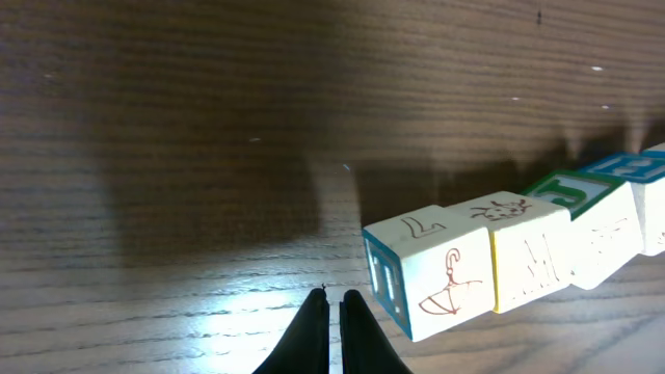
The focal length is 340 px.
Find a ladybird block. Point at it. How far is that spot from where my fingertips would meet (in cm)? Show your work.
Where the fingertips would meet: pixel (331, 307), depth ≈ 9.5 cm
Ladybird block: pixel (594, 195), depth ≈ 11.7 cm
Forward = object depth − fingertip depth = 11.7 − 9.5 = 2.2 cm
Right of the fingertips ≈ 9.2 cm
Down from the fingertips ≈ -3.1 cm
Total distance = √(forward² + right² + down²) = √(2.2² + 9.2² + (-3.1)²) = 10.0 cm
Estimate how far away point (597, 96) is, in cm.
14.6
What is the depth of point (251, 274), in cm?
11.2
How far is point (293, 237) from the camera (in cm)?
11.5
